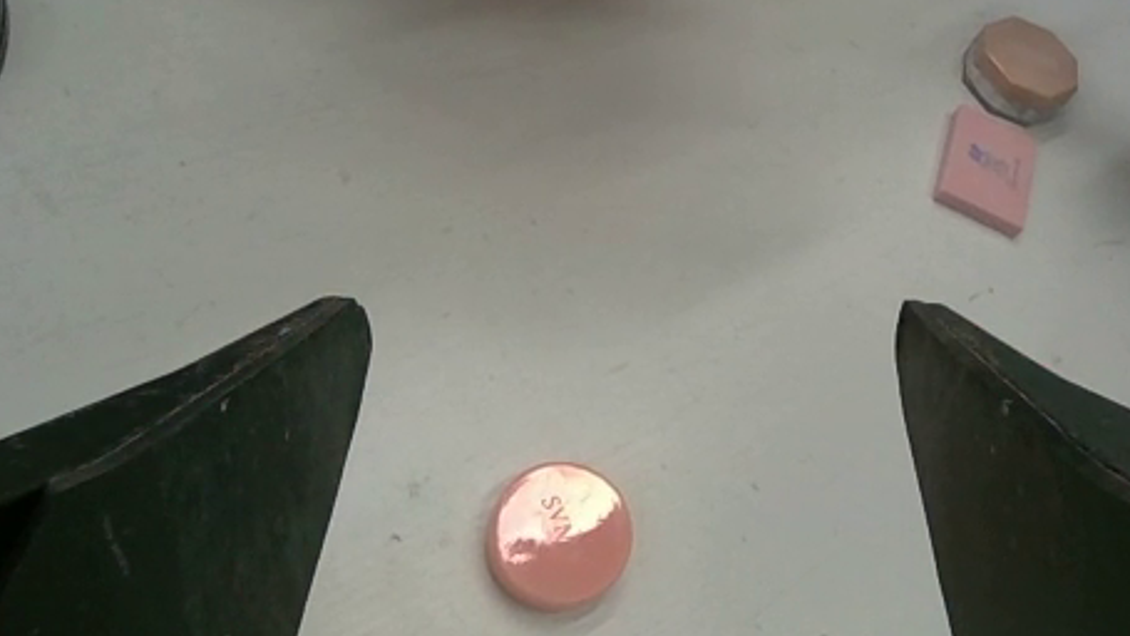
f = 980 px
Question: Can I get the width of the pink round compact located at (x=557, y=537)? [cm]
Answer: 5.6

